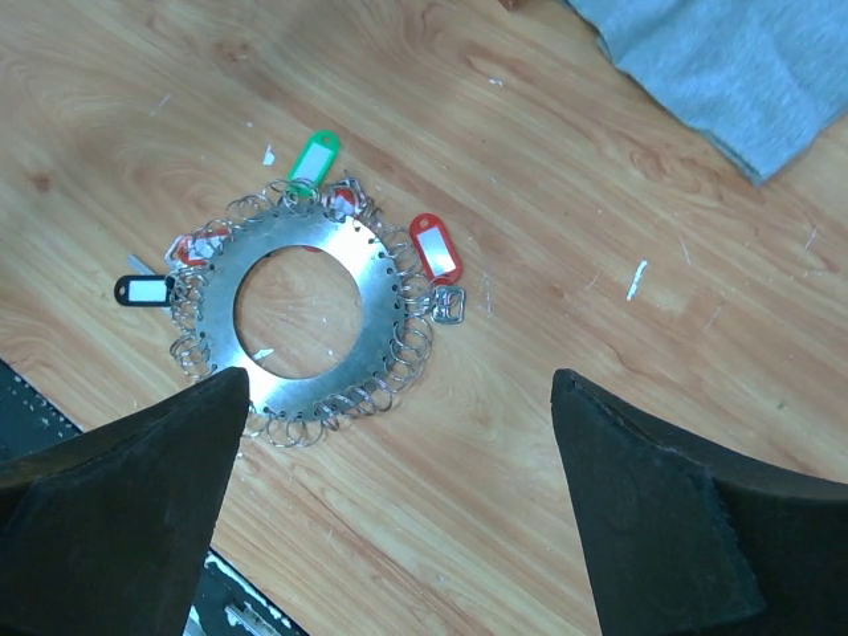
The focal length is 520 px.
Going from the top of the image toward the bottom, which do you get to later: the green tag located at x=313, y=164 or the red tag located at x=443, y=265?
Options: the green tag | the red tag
the red tag

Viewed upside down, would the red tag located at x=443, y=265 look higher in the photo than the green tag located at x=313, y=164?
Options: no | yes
yes

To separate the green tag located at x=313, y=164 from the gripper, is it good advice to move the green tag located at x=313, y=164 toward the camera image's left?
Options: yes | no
yes

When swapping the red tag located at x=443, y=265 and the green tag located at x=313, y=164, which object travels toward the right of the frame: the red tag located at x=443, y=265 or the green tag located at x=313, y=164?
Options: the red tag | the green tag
the green tag

